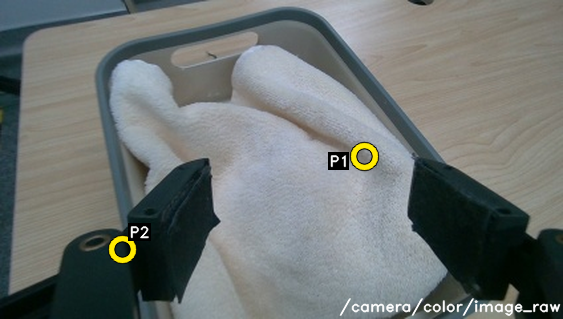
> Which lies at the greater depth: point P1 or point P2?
point P1
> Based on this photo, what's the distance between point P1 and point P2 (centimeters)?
15.7
